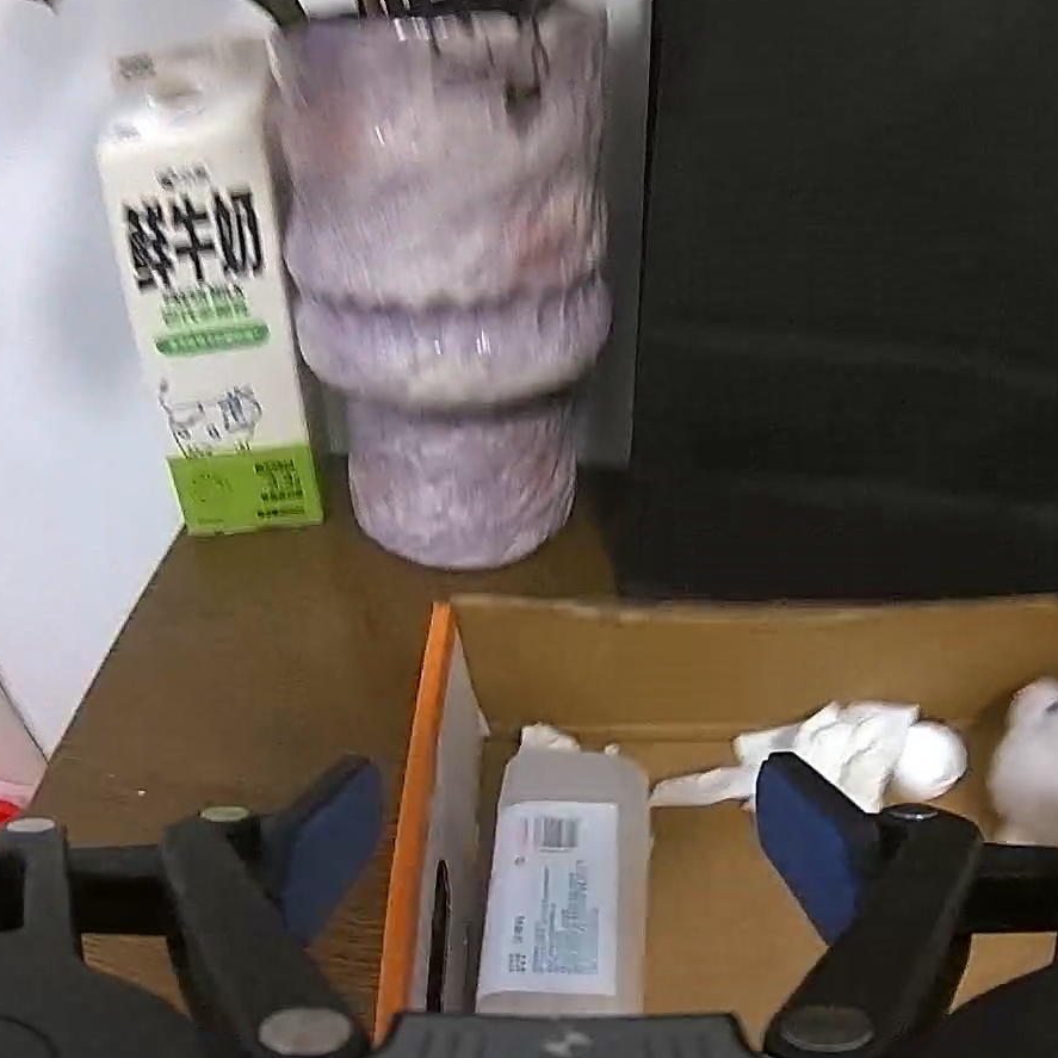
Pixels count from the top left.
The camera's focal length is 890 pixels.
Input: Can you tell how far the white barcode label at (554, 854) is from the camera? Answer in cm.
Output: About 22.1 cm.
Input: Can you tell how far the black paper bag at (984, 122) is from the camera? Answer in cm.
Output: About 25.3 cm.
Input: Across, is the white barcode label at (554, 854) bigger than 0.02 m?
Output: Yes.
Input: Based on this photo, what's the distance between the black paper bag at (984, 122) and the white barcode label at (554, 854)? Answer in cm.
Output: I'd say 26.9 cm.
